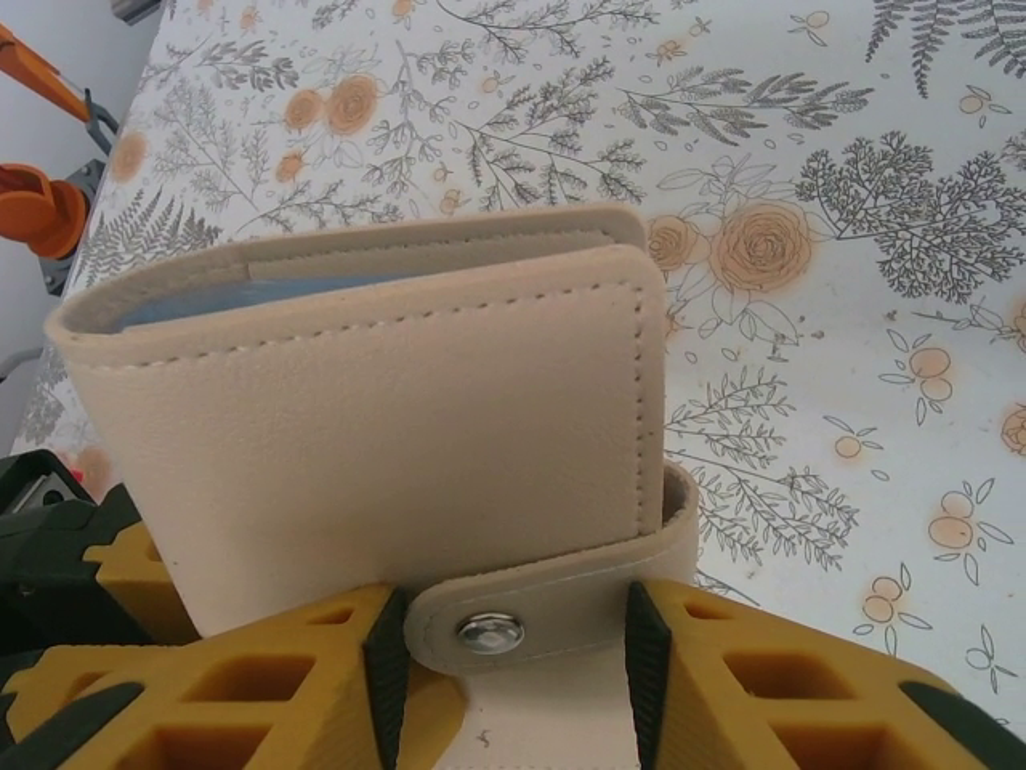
The card holder is approximately 6.8 cm in width.
The desk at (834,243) appears at a camera distance of 25.4 cm.
A straight line from the snap strap at (553,611) to the desk would be 22.5 cm long.
